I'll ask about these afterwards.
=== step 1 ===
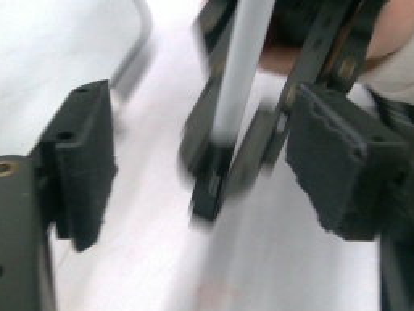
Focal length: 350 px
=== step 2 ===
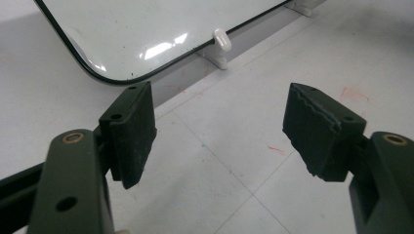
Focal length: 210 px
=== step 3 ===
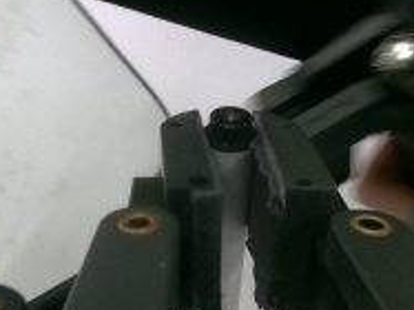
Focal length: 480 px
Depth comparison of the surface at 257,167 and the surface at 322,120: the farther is the surface at 322,120.
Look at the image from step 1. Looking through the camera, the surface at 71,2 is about 249 mm away.
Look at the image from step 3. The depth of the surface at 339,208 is 89 mm.
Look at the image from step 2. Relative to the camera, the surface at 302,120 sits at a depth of 95 mm.
